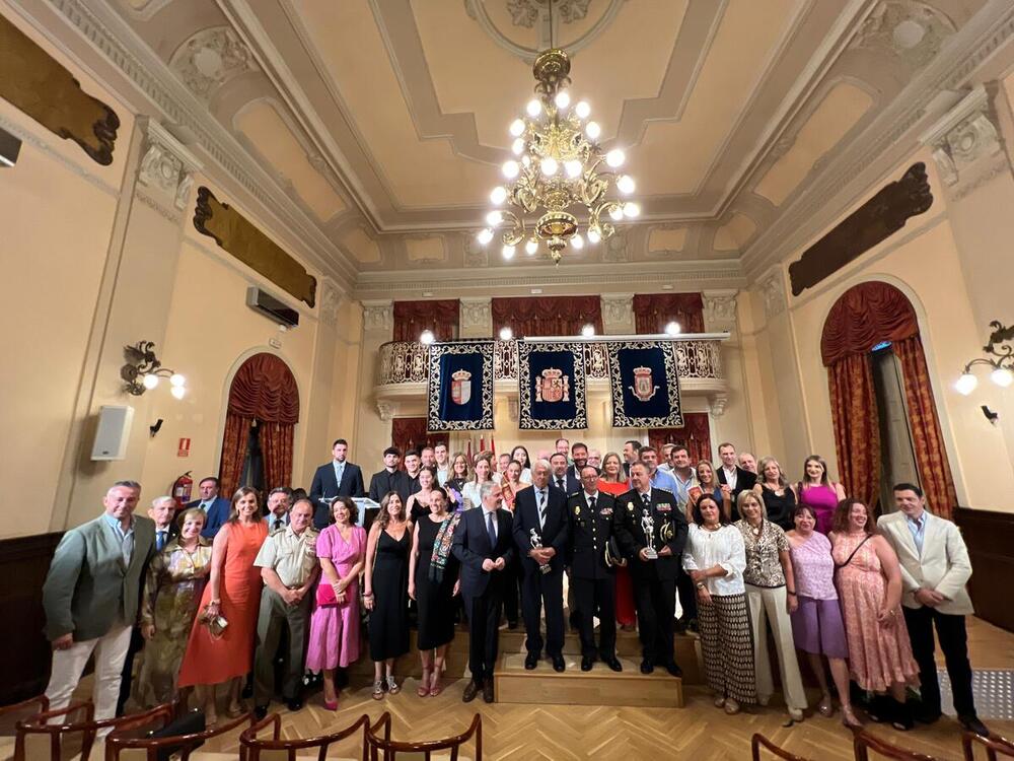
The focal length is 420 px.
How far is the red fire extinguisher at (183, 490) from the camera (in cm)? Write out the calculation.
Edge pixels: (184, 473), (180, 509)
Actual size ≈ 37.4 cm
Size in pixels = √((184 − 180)² + (509 − 473)²) = 36 px
Distance from the camera = focal length × actual size / size in pixels = 420 × 37.4 / 36 = 436.3 cm
